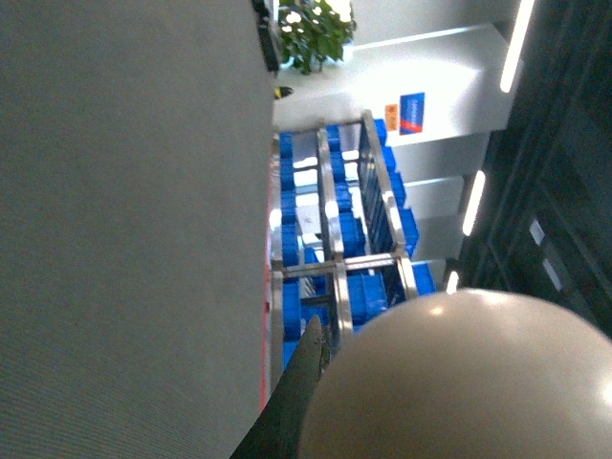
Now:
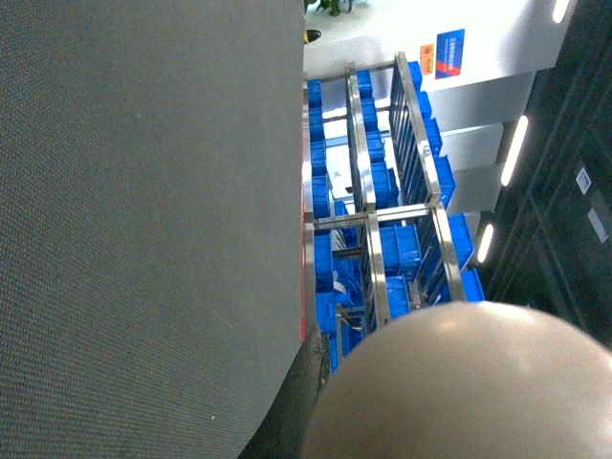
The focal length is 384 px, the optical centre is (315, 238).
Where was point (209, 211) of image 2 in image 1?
[175, 292]
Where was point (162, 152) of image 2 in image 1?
[134, 248]
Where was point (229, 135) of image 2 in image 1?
[196, 216]
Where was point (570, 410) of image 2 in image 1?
on the gripper
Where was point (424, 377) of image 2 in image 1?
on the gripper
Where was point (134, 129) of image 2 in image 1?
[111, 234]
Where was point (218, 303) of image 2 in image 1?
[179, 379]
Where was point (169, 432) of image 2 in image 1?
out of view
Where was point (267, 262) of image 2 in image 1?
[229, 329]
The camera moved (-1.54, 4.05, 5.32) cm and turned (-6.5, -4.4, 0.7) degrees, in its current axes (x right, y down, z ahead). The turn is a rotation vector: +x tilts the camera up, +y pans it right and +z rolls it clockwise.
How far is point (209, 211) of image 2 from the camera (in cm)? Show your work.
Same point in image 1: (175, 292)
Lens distortion: small
Corrected for the turn = (175, 292) rotated by (6.5, 4.4, -0.7) degrees = (209, 249)
Disparity in y = 249 - 211 = 38 px
Pixels from centre = 249 - 238 = 11 px
Depth = (focal length · move down - pixels from centre · move ahead) / disparity = (384 · 4.05 - 11 · 5.32) / 38 = (1555.2 - 58.52) / 38 = 1496.68 / 38 = 39.4 cm
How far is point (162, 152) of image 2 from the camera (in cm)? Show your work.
Same point in image 1: (134, 248)
Lens distortion: small
Corrected for the turn = (134, 248) rotated by (6.5, 4.4, -0.7) degrees = (168, 207)
Disparity in y = 207 - 152 = 55 px
Pixels from centre = 207 - 238 = -31 px
Depth = (focal length · move down - pixels from centre · move ahead) / disparity = (384 · 4.05 - (-31) · 5.32) / 55 = (1555.2 - (-164.92)) / 55 = 1720.12 / 55 = 31.3 cm
